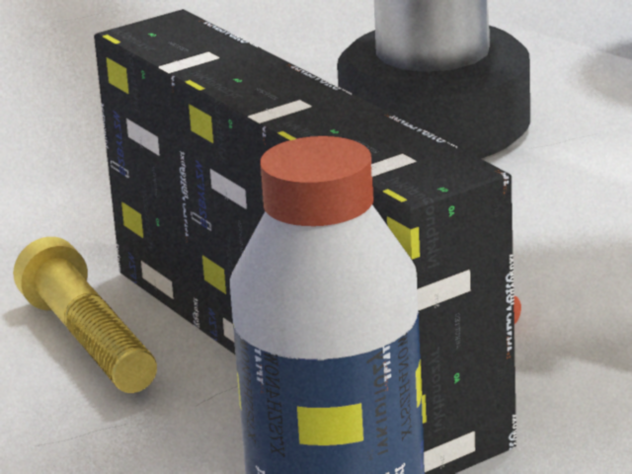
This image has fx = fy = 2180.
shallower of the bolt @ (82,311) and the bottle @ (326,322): bottle
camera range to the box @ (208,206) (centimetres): 71.7
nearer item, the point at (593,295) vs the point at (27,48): point at (593,295)
